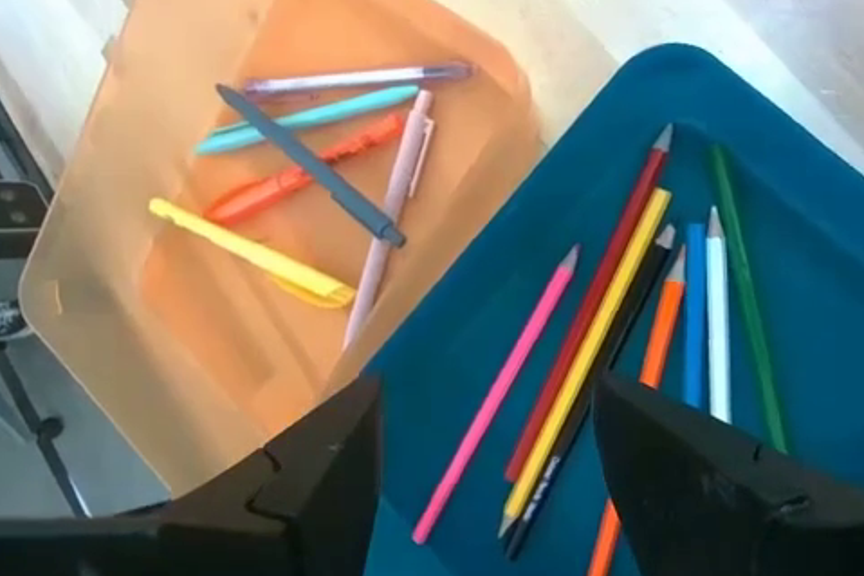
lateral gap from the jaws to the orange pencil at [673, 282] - Right: 8.8 cm
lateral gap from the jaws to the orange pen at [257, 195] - Left: 10.7 cm
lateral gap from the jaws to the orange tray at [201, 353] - Left: 15.3 cm
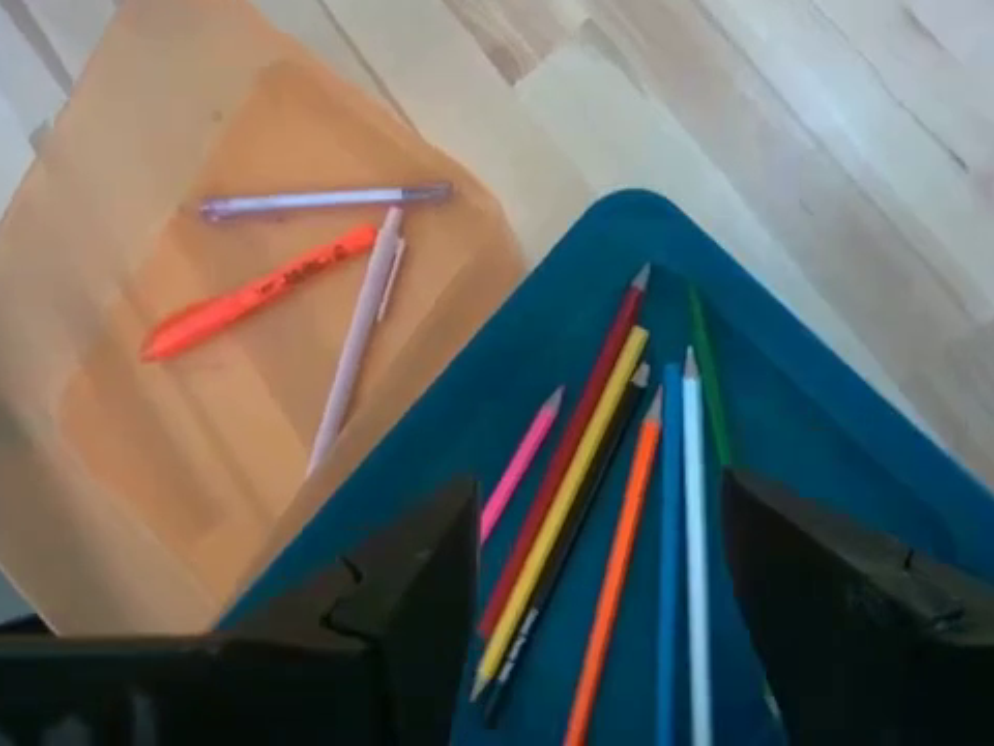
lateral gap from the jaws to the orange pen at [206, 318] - Left: 17.0 cm
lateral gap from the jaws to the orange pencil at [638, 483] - Right: 3.1 cm
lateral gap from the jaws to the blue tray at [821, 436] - Right: 9.9 cm
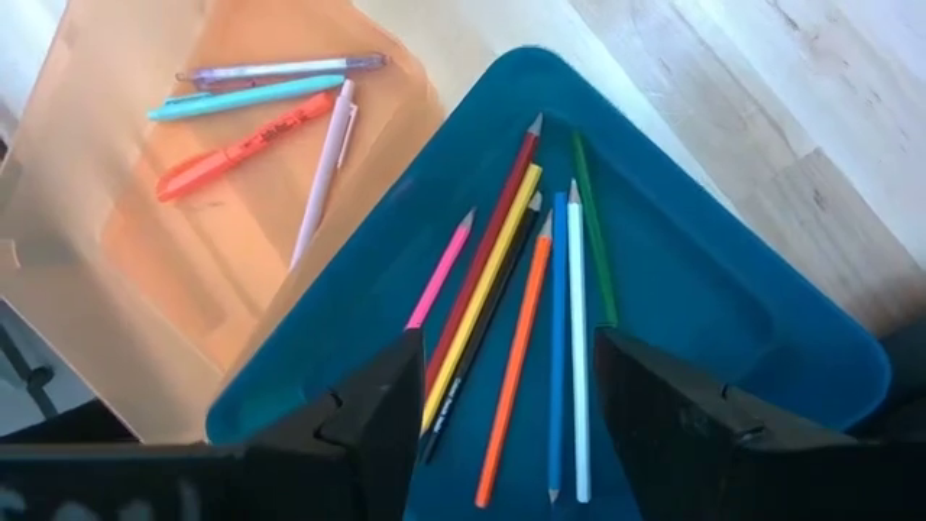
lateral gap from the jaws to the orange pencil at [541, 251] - Right: 3.0 cm
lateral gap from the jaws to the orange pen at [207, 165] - Left: 17.5 cm
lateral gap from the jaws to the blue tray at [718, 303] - Right: 11.6 cm
